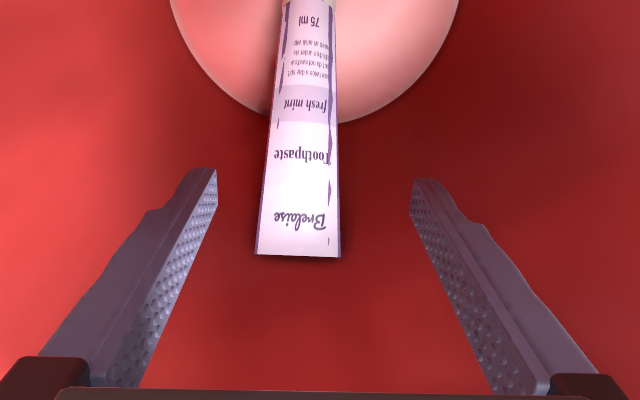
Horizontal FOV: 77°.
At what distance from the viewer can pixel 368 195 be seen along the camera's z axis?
0.28 metres

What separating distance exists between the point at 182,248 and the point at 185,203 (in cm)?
2.0

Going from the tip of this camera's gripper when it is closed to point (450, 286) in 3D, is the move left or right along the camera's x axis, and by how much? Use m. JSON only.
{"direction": "right", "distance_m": 0.042}

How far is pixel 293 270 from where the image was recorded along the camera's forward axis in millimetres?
238

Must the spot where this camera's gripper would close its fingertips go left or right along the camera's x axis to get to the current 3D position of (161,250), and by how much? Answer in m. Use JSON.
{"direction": "left", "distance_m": 0.041}

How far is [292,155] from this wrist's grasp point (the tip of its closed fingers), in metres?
0.08

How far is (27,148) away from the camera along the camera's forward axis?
0.539ft

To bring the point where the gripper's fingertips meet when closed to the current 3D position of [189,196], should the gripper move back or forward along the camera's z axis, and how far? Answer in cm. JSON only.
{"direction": "back", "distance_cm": 3.1}

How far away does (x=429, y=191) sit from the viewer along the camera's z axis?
0.15m

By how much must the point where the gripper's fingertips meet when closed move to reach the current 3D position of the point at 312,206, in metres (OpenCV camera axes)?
(-0.003, 0.008, 0.071)

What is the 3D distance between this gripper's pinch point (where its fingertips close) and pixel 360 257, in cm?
8.7

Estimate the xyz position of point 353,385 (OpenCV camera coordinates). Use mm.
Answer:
(16, 89, 191)

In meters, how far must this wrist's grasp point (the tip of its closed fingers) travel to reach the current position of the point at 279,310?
0.08

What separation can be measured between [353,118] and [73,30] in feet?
0.68

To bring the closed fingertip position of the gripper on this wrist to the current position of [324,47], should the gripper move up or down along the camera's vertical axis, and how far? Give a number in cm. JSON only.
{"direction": "up", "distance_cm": 9.0}

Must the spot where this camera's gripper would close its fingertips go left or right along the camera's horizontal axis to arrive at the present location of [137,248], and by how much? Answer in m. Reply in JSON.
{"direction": "left", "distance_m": 0.047}

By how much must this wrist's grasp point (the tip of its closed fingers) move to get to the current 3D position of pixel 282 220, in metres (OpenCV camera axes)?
(-0.020, 0.016, 0.070)

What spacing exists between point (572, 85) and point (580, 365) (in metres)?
0.15

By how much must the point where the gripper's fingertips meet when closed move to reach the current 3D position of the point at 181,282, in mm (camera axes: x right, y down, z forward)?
(-40, 28, -48)

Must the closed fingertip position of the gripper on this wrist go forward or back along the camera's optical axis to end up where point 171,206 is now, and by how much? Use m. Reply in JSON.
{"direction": "back", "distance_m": 0.039}
